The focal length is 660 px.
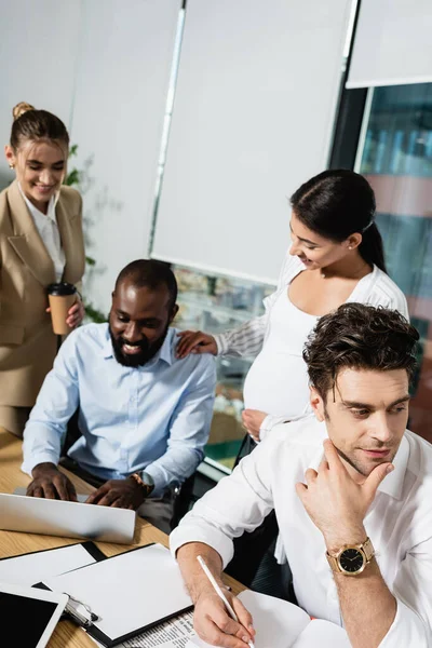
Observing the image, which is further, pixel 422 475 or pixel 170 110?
pixel 170 110

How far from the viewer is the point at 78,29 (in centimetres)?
450

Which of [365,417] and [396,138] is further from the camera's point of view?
[396,138]

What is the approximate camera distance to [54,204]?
2.48 meters

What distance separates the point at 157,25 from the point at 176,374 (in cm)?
280

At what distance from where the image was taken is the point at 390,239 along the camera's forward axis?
9.76ft

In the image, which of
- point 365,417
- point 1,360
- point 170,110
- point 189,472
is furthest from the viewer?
point 170,110

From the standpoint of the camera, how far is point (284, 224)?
3.28 metres

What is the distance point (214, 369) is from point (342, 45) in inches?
67.2

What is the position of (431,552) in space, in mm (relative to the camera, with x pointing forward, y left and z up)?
(1169, -383, -406)

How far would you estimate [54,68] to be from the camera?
14.6 ft

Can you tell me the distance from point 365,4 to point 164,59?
1484 millimetres

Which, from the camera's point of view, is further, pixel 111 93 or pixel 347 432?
pixel 111 93

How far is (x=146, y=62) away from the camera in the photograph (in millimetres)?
4094

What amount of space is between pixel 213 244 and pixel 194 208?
279 millimetres

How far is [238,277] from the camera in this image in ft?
11.6

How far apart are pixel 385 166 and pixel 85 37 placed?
2.55 metres

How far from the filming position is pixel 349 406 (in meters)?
1.27

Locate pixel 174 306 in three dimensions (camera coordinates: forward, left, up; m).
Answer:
(2.04, 0.13, 0.06)

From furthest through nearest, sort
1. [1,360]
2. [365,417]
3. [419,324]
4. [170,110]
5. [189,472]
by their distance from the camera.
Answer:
[170,110], [419,324], [1,360], [189,472], [365,417]

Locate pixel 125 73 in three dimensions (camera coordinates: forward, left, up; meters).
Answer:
(4.21, 0.58, 1.60)

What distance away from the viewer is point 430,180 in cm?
282

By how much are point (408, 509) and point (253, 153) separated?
251 cm
